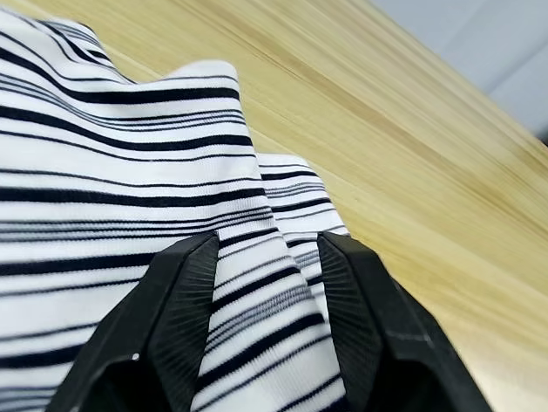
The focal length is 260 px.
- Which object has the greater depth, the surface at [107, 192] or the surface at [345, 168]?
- The surface at [345, 168].
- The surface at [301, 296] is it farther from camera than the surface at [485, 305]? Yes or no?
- No.
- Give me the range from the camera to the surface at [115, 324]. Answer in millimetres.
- 54 mm.
